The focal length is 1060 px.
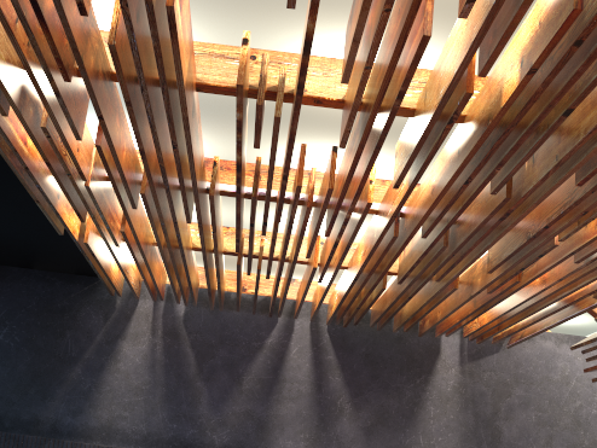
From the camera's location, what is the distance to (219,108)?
588cm

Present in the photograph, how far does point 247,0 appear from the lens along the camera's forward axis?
4.47 metres

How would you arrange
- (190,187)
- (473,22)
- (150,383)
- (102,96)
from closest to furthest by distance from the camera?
(473,22) → (102,96) → (190,187) → (150,383)

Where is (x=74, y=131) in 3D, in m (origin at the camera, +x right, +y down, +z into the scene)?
(-0.94, -0.39, 4.38)

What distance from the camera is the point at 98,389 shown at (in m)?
8.76

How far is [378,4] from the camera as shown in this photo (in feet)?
10.1

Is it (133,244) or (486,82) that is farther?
(133,244)

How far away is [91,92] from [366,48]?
1118 millimetres

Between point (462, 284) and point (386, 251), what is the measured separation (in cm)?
145

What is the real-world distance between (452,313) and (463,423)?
5.21ft

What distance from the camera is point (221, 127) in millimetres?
6219

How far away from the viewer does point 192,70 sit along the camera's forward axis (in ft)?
13.0

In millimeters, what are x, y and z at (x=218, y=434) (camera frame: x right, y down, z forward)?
(-654, 1681, 8738)

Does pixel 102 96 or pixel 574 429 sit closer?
pixel 102 96

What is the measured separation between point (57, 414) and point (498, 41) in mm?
6513

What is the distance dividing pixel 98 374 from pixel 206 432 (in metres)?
1.00

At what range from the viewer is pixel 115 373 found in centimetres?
879

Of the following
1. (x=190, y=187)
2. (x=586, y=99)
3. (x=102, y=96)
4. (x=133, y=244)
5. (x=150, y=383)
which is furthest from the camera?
(x=150, y=383)

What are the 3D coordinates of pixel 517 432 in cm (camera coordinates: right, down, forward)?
(177, 167, 888)

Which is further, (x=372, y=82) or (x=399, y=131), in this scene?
(x=399, y=131)

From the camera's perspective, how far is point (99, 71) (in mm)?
3928

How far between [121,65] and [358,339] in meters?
5.70

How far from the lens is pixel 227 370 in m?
8.85
